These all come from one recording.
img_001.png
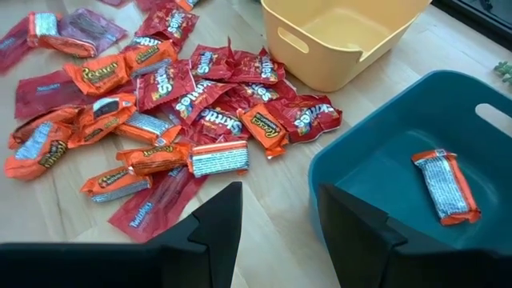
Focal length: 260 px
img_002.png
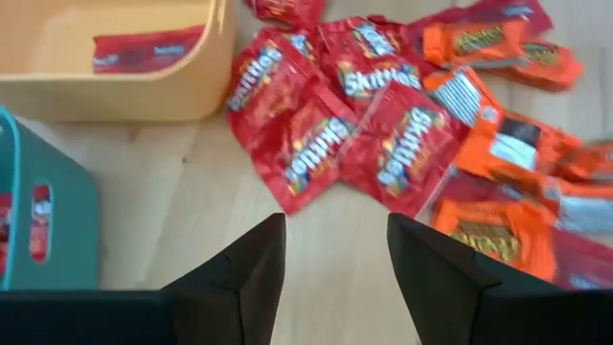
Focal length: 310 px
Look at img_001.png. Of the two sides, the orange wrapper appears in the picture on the left.
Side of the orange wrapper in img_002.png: right.
